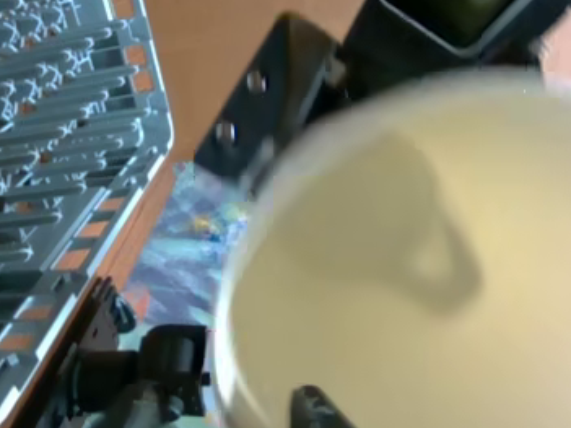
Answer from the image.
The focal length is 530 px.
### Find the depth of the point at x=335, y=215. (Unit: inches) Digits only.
5

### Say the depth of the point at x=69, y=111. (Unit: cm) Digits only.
47

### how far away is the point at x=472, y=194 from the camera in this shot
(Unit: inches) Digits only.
5

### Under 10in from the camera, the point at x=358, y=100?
Yes

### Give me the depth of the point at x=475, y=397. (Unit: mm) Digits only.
133

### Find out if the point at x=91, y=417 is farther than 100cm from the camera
No

